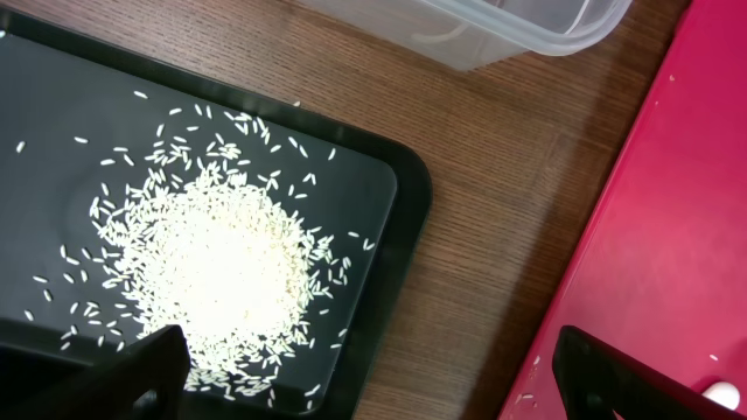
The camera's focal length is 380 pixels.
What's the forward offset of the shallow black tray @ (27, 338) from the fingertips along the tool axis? About 3.4 inches, forward only.
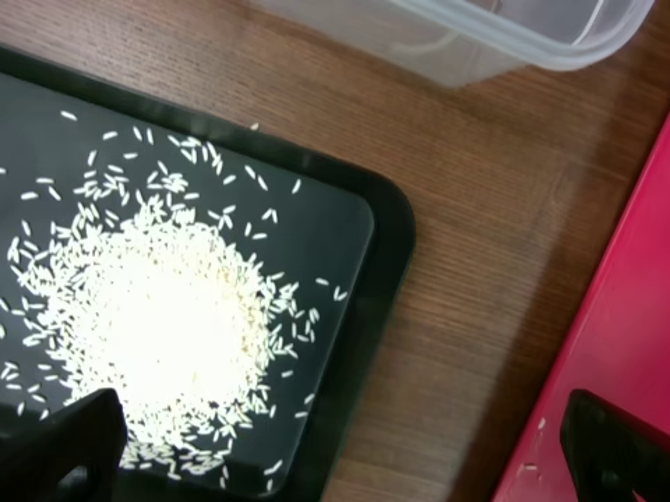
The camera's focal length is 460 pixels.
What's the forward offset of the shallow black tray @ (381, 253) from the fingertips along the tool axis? About 4.8 inches, forward only.
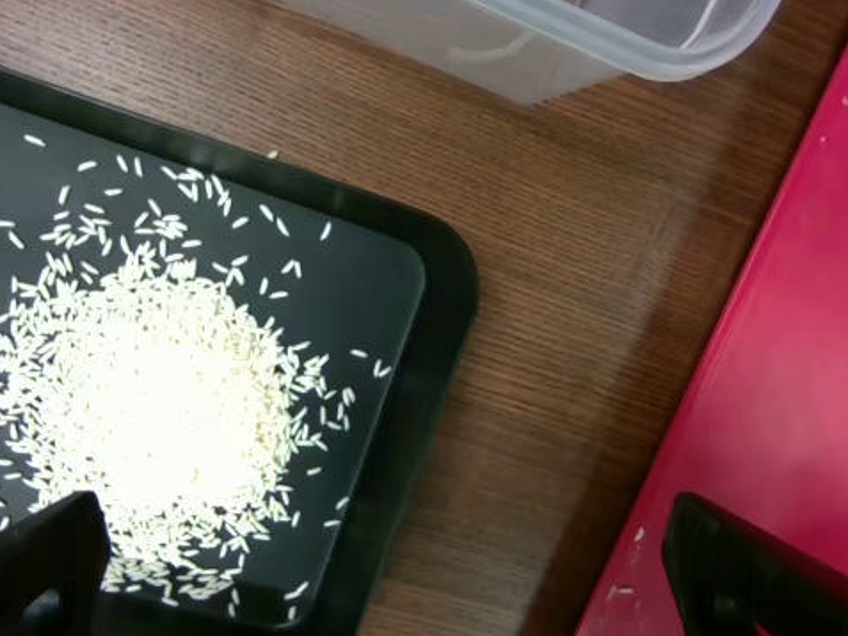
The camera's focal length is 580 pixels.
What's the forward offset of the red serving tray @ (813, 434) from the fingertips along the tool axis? About 4.9 inches, forward only.
